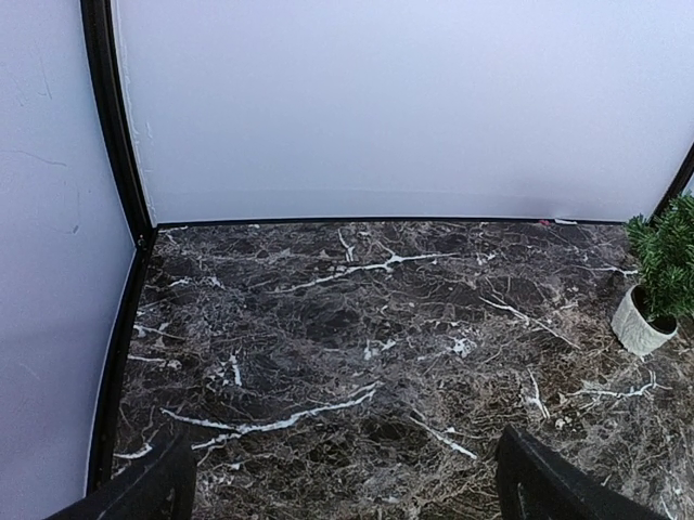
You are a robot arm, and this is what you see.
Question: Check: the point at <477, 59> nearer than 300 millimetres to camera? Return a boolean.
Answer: False

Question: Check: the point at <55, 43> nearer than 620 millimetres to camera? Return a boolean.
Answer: True

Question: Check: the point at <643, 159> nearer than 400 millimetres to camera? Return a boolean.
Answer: False

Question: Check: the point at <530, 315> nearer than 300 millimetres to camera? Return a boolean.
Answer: False

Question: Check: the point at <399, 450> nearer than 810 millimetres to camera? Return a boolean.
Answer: True

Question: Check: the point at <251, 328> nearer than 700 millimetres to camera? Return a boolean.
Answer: True

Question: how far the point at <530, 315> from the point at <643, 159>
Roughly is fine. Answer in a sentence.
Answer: The direct distance between the point at <530, 315> and the point at <643, 159> works out to 532 millimetres.

